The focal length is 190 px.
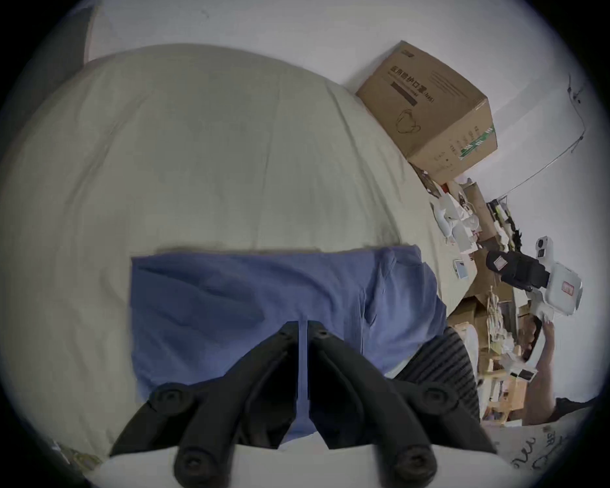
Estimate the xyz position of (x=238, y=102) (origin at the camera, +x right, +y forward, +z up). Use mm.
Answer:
(-126, 274, 273)

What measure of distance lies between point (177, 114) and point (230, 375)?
1.106 ft

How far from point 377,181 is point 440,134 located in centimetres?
50.4

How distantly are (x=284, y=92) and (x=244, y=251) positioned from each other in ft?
1.523

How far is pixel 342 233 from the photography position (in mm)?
257

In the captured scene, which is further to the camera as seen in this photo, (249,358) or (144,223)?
(144,223)

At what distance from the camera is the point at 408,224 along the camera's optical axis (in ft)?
1.295

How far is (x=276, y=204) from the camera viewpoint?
22.0 cm

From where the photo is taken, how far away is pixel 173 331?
0.376 ft

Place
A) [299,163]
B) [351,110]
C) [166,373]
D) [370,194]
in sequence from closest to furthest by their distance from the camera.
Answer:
1. [166,373]
2. [299,163]
3. [370,194]
4. [351,110]

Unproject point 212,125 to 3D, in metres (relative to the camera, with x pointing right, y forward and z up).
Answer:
(-0.139, 0.220, 0.180)

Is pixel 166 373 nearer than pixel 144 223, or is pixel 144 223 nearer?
pixel 166 373

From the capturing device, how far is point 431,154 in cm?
64.9

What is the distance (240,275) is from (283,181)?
0.141 m

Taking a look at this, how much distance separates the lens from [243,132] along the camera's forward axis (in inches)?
9.61

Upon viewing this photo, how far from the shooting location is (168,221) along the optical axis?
146 millimetres

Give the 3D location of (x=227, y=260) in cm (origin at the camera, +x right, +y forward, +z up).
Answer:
(-7.2, 16.1, -1.5)

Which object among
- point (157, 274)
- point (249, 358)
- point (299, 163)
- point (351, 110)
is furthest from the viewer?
point (351, 110)

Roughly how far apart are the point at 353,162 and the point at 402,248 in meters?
0.205

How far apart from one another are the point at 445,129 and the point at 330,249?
0.755m

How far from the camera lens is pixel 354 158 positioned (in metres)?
0.380

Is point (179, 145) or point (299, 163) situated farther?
point (299, 163)

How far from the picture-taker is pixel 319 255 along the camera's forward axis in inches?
8.57
